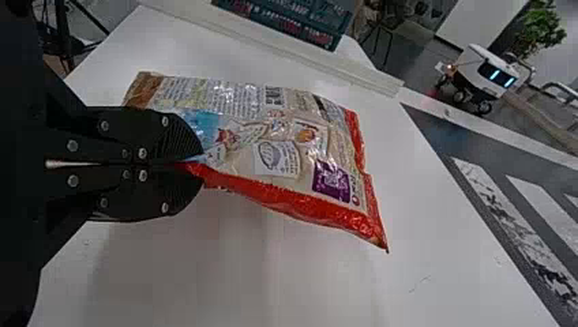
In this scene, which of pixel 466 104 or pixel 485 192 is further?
pixel 466 104

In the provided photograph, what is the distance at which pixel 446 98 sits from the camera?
4.21 meters

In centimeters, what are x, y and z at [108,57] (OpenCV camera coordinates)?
(-23.9, -13.5, 37.9)

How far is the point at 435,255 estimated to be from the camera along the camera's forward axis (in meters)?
0.35

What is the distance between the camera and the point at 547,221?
2.51 meters

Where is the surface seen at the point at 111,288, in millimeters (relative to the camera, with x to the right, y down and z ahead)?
(-120, 83, 193)

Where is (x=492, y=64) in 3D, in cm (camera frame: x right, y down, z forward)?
(257.0, -126.1, 378.8)

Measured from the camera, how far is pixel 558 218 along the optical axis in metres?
2.63

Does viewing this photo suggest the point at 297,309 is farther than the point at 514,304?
No

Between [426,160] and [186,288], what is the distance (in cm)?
47.1

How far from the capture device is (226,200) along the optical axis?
286mm

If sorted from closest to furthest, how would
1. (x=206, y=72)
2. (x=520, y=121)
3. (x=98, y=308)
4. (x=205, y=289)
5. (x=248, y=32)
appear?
(x=98, y=308) → (x=205, y=289) → (x=206, y=72) → (x=248, y=32) → (x=520, y=121)

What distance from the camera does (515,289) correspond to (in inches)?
14.54

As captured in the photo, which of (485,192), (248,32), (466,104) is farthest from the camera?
(466,104)

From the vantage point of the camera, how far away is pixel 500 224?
83.66 inches

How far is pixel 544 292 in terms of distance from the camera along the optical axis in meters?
1.74

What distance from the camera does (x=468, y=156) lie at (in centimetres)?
285.4

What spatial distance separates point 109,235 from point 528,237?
106.96 inches

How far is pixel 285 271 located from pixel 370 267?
95 mm

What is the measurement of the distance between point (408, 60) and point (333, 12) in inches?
200.23

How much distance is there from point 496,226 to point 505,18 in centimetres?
972.7

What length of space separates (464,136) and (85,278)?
12.080 ft

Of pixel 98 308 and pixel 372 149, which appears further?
pixel 372 149
